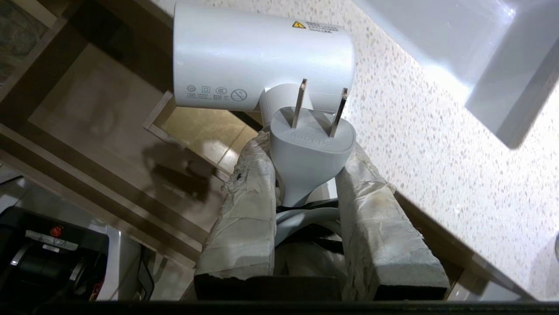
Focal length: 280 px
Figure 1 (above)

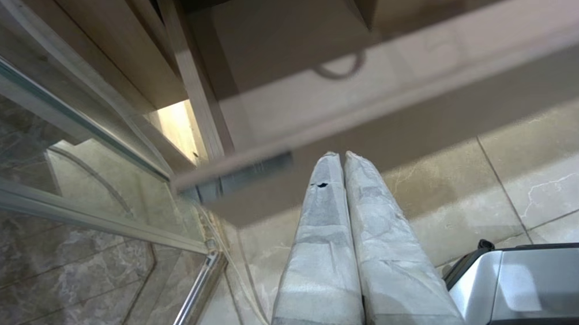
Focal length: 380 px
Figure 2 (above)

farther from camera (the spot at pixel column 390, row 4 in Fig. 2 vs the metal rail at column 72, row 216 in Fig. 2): The spot at pixel column 390, row 4 in Fig. 2
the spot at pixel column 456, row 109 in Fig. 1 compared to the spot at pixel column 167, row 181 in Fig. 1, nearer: The spot at pixel column 456, row 109 in Fig. 1
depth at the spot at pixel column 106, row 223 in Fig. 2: 35.1cm
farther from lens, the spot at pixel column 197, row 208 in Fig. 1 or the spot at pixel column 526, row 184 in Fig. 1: The spot at pixel column 197, row 208 in Fig. 1
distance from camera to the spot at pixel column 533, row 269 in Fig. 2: 41.6cm
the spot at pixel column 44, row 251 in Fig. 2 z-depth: 65.9cm
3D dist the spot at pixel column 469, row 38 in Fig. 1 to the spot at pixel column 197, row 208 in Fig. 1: 70.5cm
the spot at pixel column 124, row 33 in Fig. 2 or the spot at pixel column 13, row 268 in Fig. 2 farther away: The spot at pixel column 13, row 268 in Fig. 2
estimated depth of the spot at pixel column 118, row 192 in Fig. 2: 39.3cm
